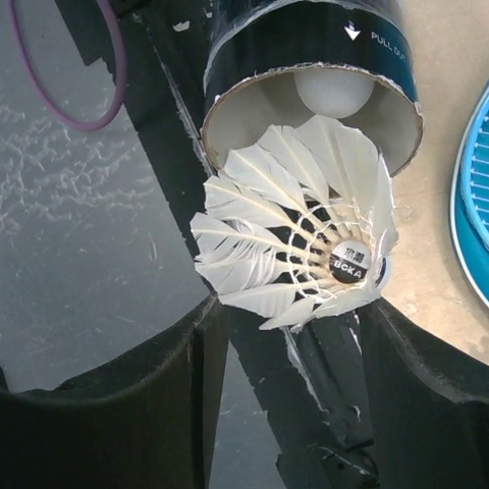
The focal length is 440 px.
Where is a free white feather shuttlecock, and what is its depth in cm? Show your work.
Location: (294, 231)
Endpoints: (261, 136), (327, 316)
Apparent size = √((327 - 261)² + (316 - 136)²) = 192 px
Real size ≈ 5.4 cm
Distance = focal length · real size / apparent size = 440 · 5.4 / 192 = 12.4 cm
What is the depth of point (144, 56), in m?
0.368
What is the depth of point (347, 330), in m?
0.362
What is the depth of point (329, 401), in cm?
37.0
